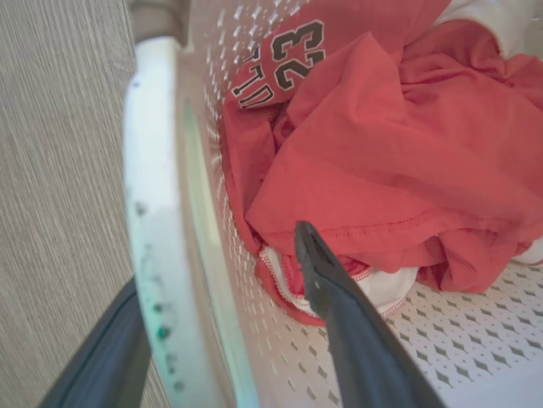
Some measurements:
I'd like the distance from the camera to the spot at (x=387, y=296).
0.192 m or so.
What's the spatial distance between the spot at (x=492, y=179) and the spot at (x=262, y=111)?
Roughly 0.129 m.
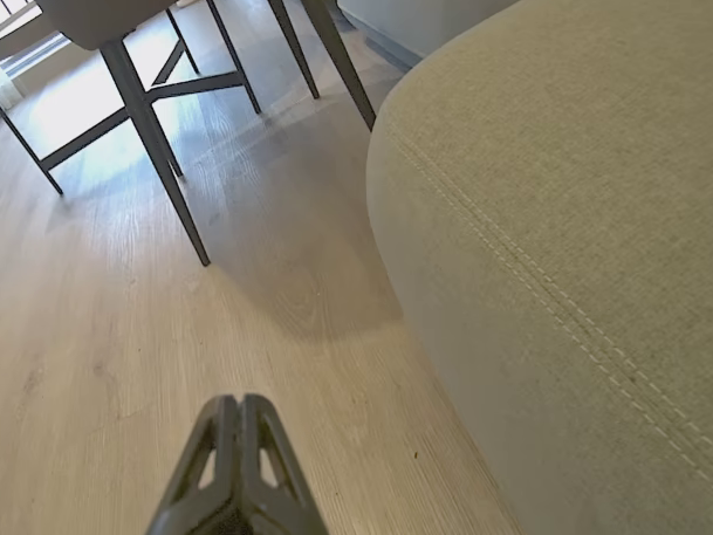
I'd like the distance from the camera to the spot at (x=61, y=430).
0.868 m or so.
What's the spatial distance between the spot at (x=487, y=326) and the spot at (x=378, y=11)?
Roughly 1.097 m.
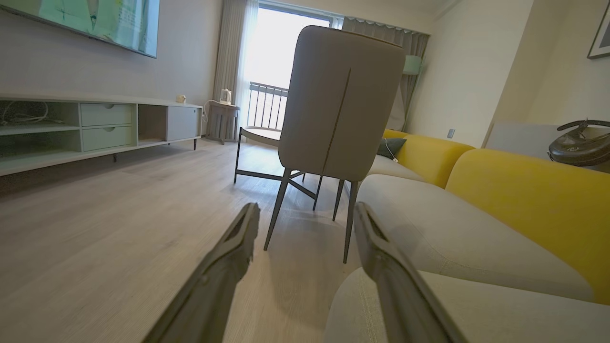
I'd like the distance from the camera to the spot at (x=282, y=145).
1.009 m or so.
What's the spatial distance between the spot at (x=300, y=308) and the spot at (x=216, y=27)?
Roughly 4.227 m.
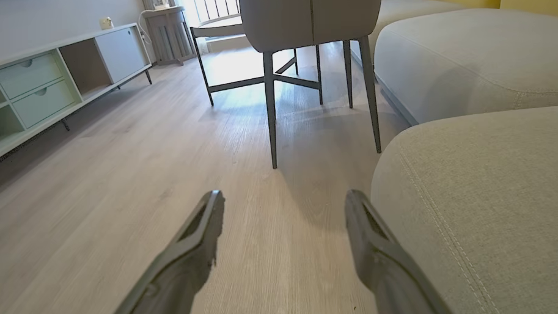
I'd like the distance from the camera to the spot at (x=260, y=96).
1.920 m or so.
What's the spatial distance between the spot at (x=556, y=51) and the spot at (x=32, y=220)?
Roughly 1.705 m.
